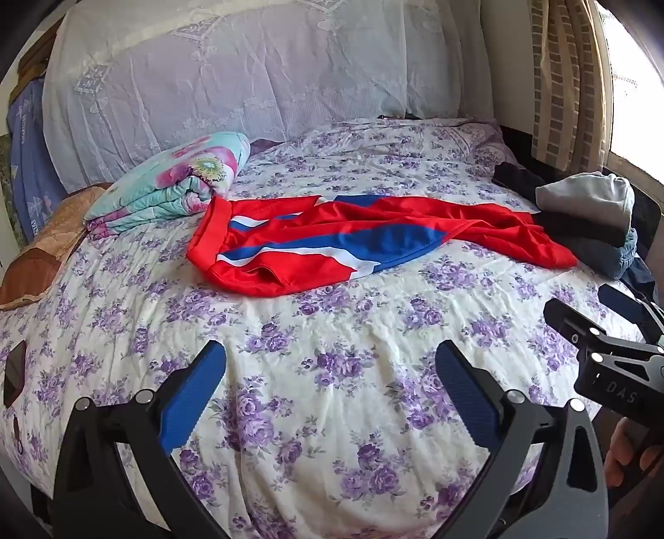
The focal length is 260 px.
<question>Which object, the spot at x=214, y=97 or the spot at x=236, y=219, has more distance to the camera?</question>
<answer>spot at x=214, y=97</answer>
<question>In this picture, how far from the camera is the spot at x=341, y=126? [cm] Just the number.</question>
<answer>77.2</answer>
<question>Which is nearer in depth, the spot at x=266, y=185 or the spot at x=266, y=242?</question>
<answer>spot at x=266, y=242</answer>
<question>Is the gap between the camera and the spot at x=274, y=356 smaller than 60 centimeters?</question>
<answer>Yep.</answer>
